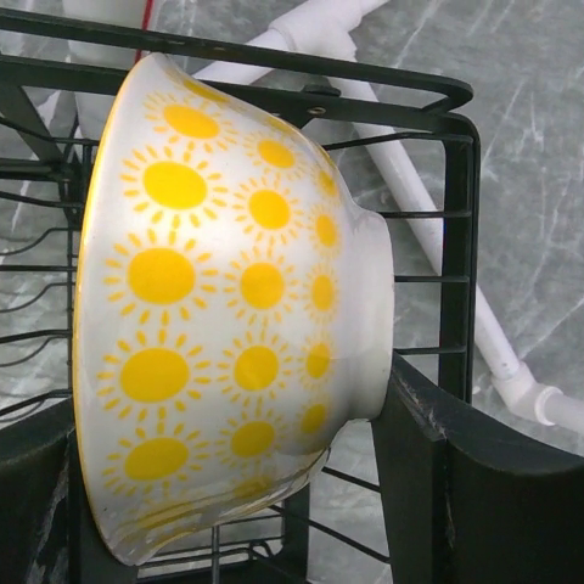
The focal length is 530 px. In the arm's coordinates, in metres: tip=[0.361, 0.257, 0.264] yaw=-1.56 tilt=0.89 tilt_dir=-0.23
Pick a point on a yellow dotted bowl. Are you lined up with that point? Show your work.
Yellow dotted bowl: at (232, 327)
Spot straight below the gripper: (270, 355)
Gap right in the image ≈ -0.021 m
Gap up in the image ≈ 0.013 m
Image right, in the arm's axes = (cos(yaw), sin(yaw)) = (cos(-1.56), sin(-1.56)) = (0.011, -1.000)
Image up, in the arm's axes = (-sin(yaw), cos(yaw)) = (1.000, 0.011)
Move = gap right × image right + gap up × image up = -0.021 × (0.011, -1.000) + 0.013 × (1.000, 0.011) = (0.013, 0.021) m
Goal = tip + move = (0.361, 0.257) + (0.013, 0.021) = (0.374, 0.278) m
Length of the move = √(0.013² + 0.021²) = 0.025 m
Lined up (within 0.02 m)? 0.025 ≥ 0.02, so no
